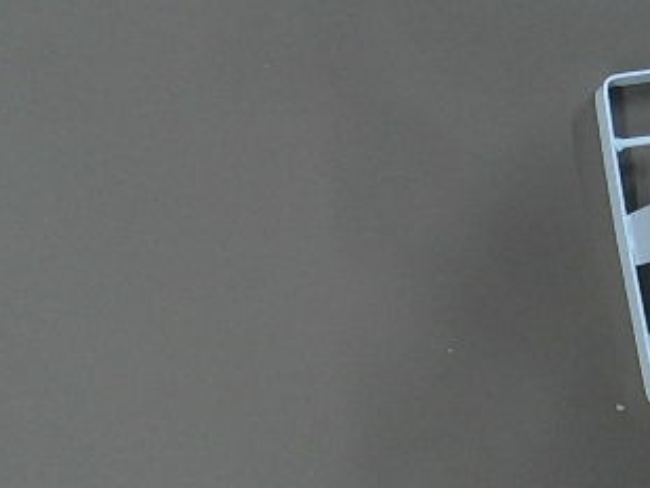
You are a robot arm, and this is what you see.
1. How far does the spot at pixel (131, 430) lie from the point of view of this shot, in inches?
15.2 in
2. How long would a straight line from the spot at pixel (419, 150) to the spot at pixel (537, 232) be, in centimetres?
5.8 cm
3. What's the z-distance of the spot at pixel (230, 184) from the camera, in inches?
15.6 in
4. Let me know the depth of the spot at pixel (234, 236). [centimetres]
39.4 cm
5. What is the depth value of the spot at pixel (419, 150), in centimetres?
39.6 cm
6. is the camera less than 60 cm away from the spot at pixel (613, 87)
Yep
